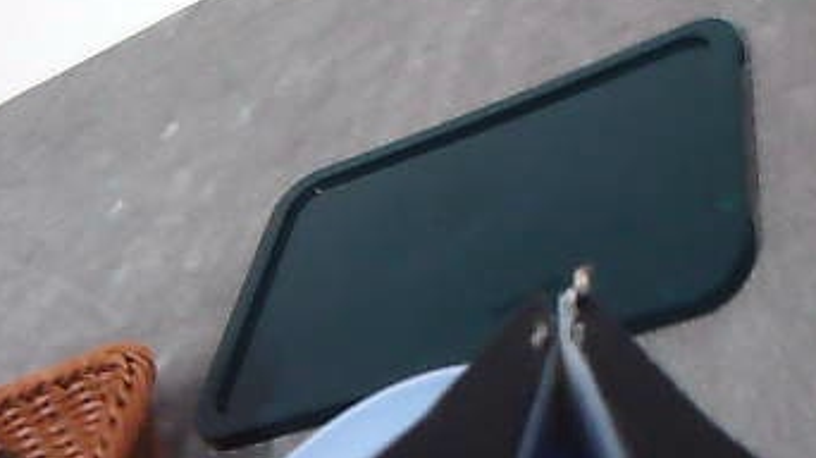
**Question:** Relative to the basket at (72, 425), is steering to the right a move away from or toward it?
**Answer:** away from

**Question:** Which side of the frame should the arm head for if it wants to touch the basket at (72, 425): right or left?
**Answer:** left

